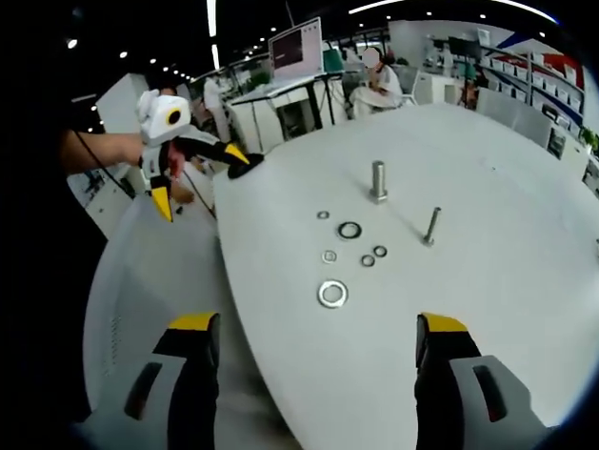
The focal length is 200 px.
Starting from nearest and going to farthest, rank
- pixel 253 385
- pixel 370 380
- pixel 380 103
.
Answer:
pixel 370 380, pixel 253 385, pixel 380 103

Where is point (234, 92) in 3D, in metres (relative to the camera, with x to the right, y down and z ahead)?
(-1.286, -2.570, 3.206)

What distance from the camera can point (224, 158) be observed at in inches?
12.11

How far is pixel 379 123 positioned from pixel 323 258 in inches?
20.65

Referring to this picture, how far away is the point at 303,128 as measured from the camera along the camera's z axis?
7.976ft

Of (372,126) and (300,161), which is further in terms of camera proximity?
(372,126)

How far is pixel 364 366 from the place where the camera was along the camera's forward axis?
15.2 cm

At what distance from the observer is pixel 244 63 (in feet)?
10.538

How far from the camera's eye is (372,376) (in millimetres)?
143

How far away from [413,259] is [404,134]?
16.18 inches

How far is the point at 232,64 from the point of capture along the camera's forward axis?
3171mm

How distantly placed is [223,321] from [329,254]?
166mm

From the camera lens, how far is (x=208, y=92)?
8.770 ft

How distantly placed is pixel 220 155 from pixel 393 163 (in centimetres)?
33.2

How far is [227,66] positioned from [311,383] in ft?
16.186

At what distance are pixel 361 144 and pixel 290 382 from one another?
50.0 centimetres

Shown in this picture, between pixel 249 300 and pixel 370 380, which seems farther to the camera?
pixel 249 300

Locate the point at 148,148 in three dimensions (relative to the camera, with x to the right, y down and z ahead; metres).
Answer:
(-0.227, -0.115, 0.225)

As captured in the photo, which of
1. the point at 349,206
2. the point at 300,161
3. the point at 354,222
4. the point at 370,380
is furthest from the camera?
the point at 300,161

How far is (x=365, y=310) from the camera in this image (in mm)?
194

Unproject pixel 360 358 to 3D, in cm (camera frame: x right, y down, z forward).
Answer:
(5.8, 13.0, 15.9)

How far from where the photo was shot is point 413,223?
25.7cm

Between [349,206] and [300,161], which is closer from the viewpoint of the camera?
[349,206]
